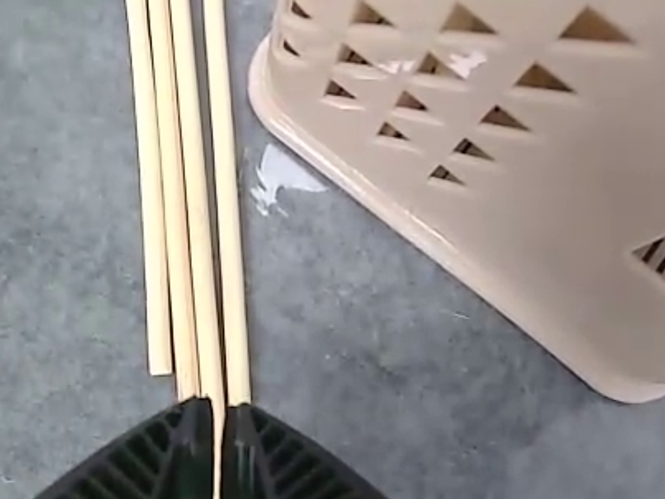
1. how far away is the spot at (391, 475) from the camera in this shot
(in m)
0.188
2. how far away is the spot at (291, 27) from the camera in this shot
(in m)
0.165
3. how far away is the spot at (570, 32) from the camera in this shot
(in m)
0.117
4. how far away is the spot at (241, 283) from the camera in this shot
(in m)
0.194
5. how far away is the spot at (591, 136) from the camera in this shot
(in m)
0.130
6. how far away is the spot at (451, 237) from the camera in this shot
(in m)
0.195
